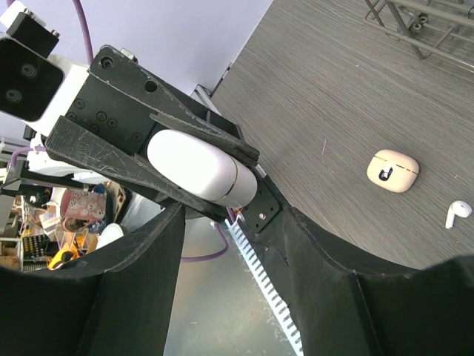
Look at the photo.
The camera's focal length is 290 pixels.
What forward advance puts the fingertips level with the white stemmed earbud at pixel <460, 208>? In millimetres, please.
81 mm
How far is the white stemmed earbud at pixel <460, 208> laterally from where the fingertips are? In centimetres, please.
Right: 22.7 cm
